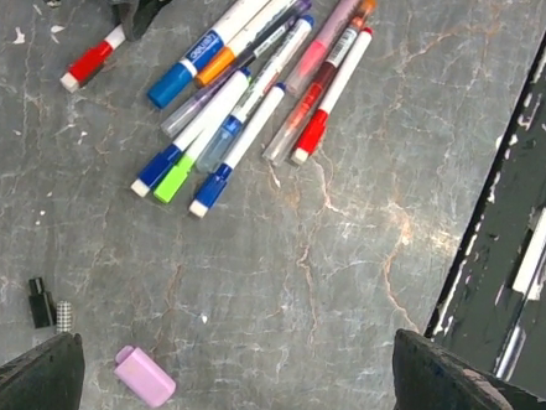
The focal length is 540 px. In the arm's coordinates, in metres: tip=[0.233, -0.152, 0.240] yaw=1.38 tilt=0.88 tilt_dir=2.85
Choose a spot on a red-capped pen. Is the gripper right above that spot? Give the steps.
Red-capped pen: pixel (312, 135)
Where the gripper would land: (199, 300)
Offset right in the picture: about 0.079 m
Offset up in the picture: about 0.116 m
Picture right, in the arm's axes = (cos(yaw), sin(yaw)) = (cos(1.38), sin(1.38)) = (0.190, 0.982)
Picture up, in the arm's axes = (-sin(yaw), cos(yaw)) = (-0.982, 0.190)
Move = offset right * picture right + offset up * picture up = 0.079 * (0.190, 0.982) + 0.116 * (-0.982, 0.190) = (-0.099, 0.100) m
New position = tip + move = (0.233, -0.152) + (-0.099, 0.100) = (0.134, -0.052) m
Length of the move = sqrt((-0.099)^2 + 0.100^2) = 0.141 m
Lined up (within 0.02 m)? 0.141 >= 0.02, so no
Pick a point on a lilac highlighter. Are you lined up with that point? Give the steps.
Lilac highlighter: pixel (136, 370)
Where the gripper would land: (199, 300)
Offset right in the picture: about -0.043 m
Offset up in the picture: about -0.045 m
Picture right, in the arm's axes = (cos(yaw), sin(yaw)) = (cos(1.38), sin(1.38)) = (0.190, 0.982)
Picture up, in the arm's axes = (-sin(yaw), cos(yaw)) = (-0.982, 0.190)
Move = offset right * picture right + offset up * picture up = -0.043 * (0.190, 0.982) + (-0.045) * (-0.982, 0.190) = (0.036, -0.051) m
New position = tip + move = (0.233, -0.152) + (0.036, -0.051) = (0.269, -0.203) m
Length of the move = sqrt(0.036^2 + (-0.051)^2) = 0.062 m
Lined up (within 0.02 m)? 0.062 >= 0.02, so no
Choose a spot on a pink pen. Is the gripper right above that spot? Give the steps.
Pink pen: pixel (337, 20)
Where the gripper would land: (199, 300)
Offset right in the picture: about 0.100 m
Offset up in the picture: about 0.201 m
Picture right, in the arm's axes = (cos(yaw), sin(yaw)) = (cos(1.38), sin(1.38)) = (0.190, 0.982)
Picture up, in the arm's axes = (-sin(yaw), cos(yaw)) = (-0.982, 0.190)
Move = offset right * picture right + offset up * picture up = 0.100 * (0.190, 0.982) + 0.201 * (-0.982, 0.190) = (-0.178, 0.136) m
New position = tip + move = (0.233, -0.152) + (-0.178, 0.136) = (0.055, -0.016) m
Length of the move = sqrt((-0.178)^2 + 0.136^2) = 0.224 m
Lined up (within 0.02 m)? 0.224 >= 0.02, so no
